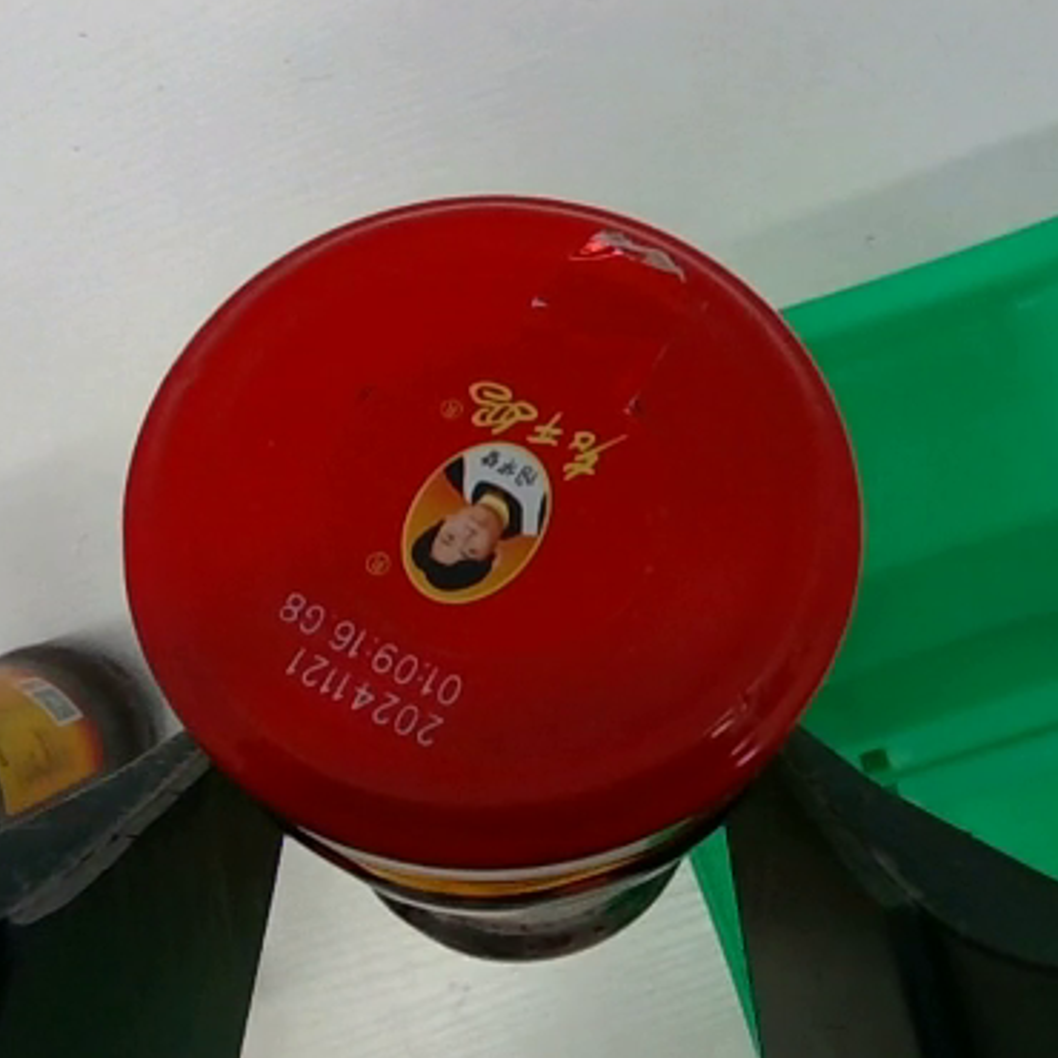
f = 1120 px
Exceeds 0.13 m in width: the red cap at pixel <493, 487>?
no
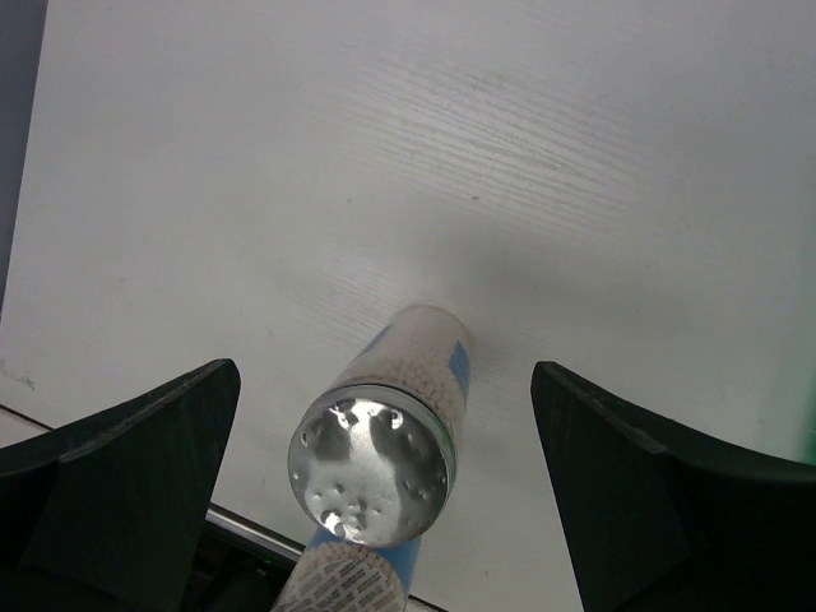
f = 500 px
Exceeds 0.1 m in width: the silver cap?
no
